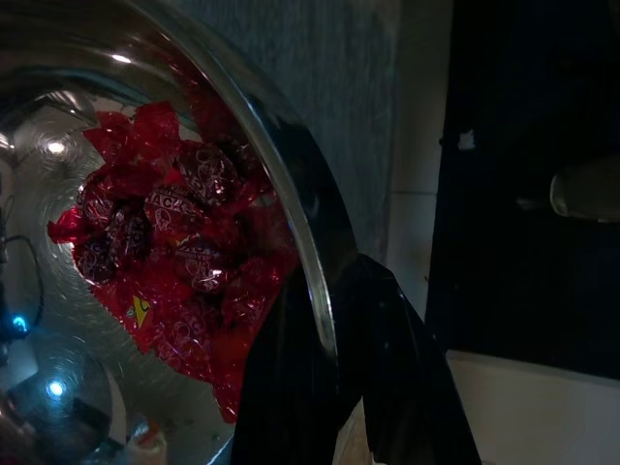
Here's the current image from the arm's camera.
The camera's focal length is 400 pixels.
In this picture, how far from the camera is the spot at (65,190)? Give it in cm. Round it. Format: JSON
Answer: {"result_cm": 17}
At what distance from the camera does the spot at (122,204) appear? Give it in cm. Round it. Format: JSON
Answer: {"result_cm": 16}
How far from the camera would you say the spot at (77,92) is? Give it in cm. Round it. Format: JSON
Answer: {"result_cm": 15}
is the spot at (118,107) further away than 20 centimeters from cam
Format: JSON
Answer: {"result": false}
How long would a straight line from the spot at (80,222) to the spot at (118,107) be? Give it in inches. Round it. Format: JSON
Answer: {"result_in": 2}
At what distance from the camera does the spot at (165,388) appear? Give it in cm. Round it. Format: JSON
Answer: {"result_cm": 16}
